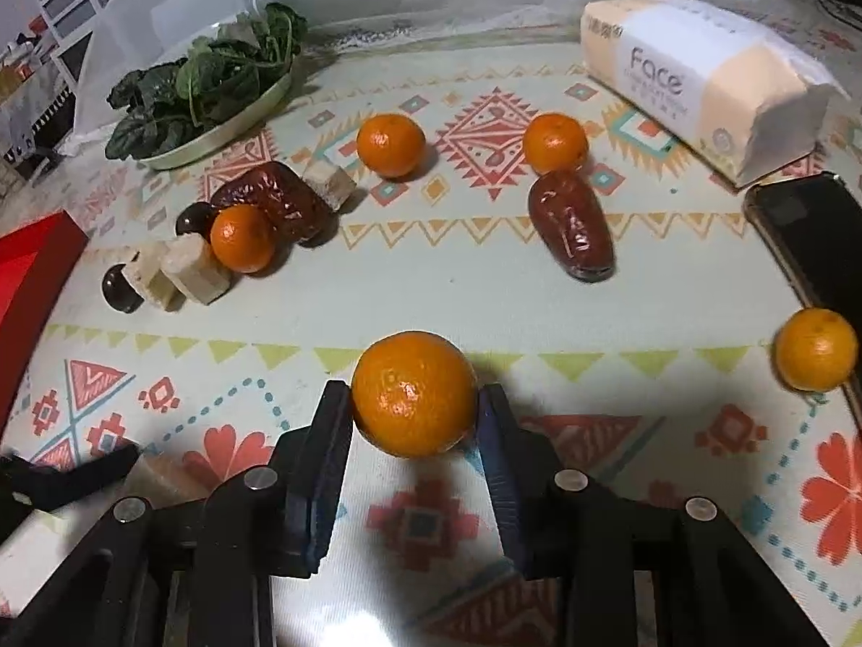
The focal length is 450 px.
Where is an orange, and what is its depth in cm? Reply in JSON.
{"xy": [413, 391], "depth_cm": 10.8}
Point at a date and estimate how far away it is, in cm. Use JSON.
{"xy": [573, 229], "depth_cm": 16.1}
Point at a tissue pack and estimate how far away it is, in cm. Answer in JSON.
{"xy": [698, 75], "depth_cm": 16.3}
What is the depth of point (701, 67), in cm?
16.1
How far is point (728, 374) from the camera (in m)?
0.131
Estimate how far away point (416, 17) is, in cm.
33.3
